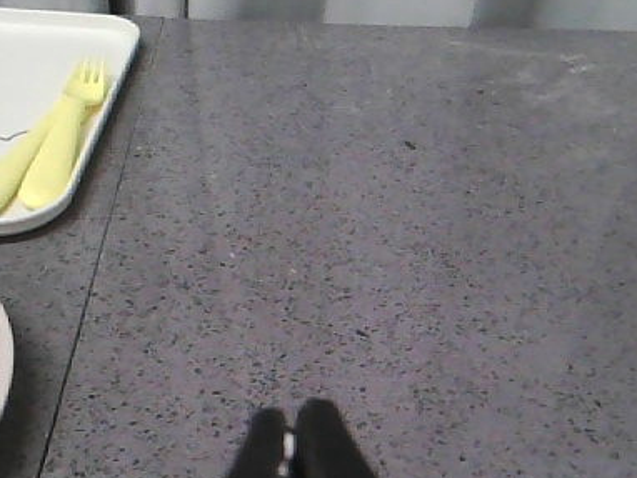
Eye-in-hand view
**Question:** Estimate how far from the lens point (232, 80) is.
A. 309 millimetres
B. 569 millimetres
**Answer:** B. 569 millimetres

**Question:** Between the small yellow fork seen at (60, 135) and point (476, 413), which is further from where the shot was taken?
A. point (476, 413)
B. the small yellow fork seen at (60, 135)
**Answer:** B. the small yellow fork seen at (60, 135)

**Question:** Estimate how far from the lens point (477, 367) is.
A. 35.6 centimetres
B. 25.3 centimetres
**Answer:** A. 35.6 centimetres

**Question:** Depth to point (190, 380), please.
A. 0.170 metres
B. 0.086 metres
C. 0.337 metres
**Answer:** C. 0.337 metres

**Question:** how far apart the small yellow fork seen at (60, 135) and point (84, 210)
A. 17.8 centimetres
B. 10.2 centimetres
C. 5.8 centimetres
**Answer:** C. 5.8 centimetres

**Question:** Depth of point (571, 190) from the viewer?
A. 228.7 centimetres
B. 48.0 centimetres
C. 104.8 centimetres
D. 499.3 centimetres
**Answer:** B. 48.0 centimetres

